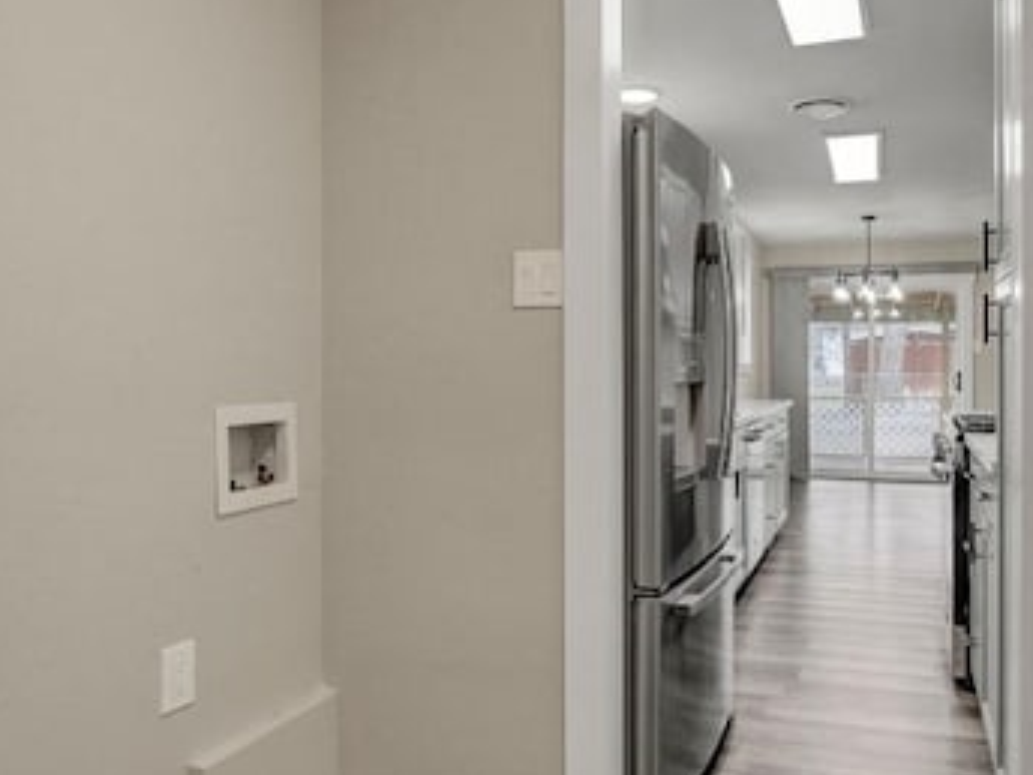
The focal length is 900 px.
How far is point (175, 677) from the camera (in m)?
1.80
